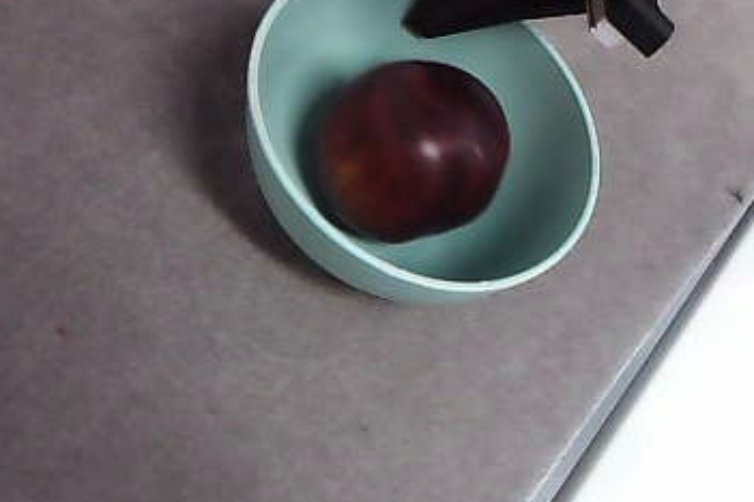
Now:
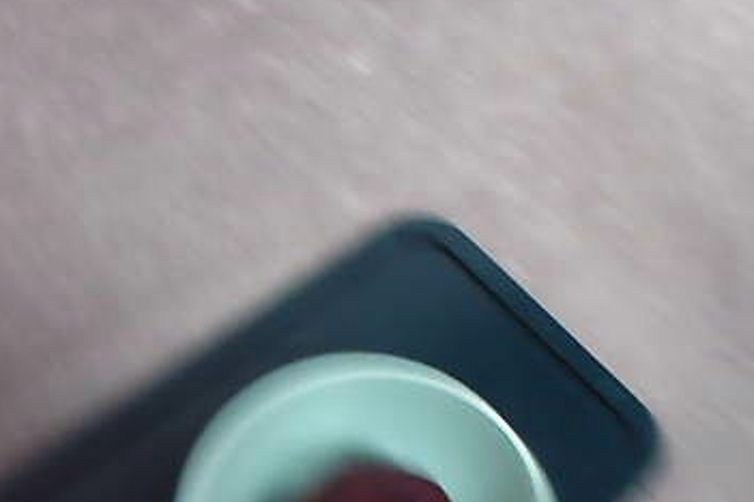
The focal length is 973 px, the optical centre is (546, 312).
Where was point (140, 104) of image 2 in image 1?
out of view
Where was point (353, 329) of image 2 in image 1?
out of view
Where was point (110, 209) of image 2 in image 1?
out of view
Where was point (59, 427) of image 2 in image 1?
out of view
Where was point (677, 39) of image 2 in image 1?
out of view
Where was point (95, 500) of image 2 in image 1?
out of view
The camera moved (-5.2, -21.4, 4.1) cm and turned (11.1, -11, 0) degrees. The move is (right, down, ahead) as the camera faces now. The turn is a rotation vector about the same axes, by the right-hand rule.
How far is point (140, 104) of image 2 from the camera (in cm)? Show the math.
Match in image 1: out of view, so can't triangulate
Depth by eye ≈ 45.4 cm
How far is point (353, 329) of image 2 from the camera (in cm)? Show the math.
Match in image 1: out of view, so can't triangulate
Depth by eye ≈ 42.1 cm
